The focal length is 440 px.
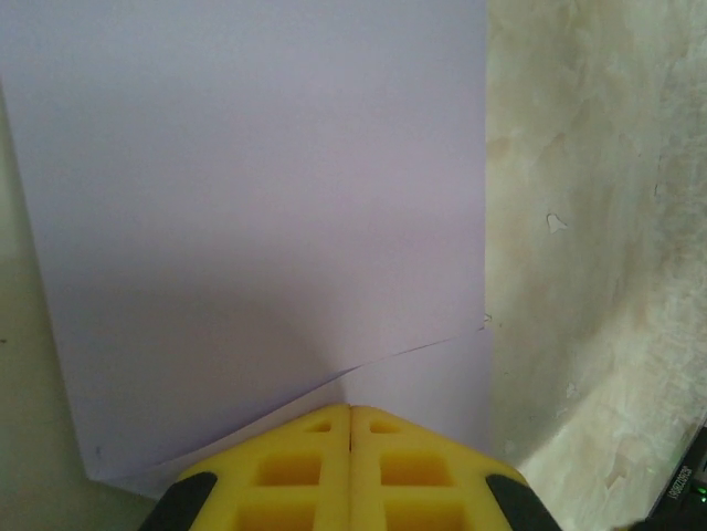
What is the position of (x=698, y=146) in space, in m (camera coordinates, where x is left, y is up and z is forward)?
(-0.219, 0.076, 0.267)

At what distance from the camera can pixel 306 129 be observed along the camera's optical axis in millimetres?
81

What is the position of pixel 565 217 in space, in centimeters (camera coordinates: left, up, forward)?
(-7.9, 1.9, 15.6)

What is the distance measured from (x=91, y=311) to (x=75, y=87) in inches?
1.19

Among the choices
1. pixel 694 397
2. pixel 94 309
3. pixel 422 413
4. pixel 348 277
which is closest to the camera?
pixel 94 309

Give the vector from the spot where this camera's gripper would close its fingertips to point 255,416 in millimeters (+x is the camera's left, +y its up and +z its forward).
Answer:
(18, 7, -13)

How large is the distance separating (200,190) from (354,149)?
34 millimetres

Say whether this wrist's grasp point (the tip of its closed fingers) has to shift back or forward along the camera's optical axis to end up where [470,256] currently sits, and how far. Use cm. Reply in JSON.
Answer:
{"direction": "forward", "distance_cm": 2.6}

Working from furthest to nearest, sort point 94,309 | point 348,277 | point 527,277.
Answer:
point 527,277
point 348,277
point 94,309

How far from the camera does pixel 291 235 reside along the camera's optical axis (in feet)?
0.27

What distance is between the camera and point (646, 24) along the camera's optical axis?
18.8 cm

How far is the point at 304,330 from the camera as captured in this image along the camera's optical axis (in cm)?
8.6

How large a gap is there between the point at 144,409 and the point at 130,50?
5.3cm

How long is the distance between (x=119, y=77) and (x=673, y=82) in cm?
26.6

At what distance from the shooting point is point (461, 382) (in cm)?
12.4

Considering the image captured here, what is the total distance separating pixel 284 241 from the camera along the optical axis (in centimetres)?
8.0

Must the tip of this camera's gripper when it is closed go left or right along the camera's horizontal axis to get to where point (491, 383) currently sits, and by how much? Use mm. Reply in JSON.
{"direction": "right", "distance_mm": 44}

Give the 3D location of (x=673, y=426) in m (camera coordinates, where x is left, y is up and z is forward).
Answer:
(-0.234, -0.112, 0.308)

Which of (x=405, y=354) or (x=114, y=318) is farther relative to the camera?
(x=405, y=354)

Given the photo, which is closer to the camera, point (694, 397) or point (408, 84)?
point (408, 84)

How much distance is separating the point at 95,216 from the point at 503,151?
0.11m

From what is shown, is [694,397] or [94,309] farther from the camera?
[694,397]

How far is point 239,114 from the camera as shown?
7.2 cm

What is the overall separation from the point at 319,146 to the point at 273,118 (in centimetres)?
1.1

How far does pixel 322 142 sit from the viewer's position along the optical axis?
8.4cm

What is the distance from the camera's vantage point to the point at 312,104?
8.1 cm

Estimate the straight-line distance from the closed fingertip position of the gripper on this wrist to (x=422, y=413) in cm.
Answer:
2.8
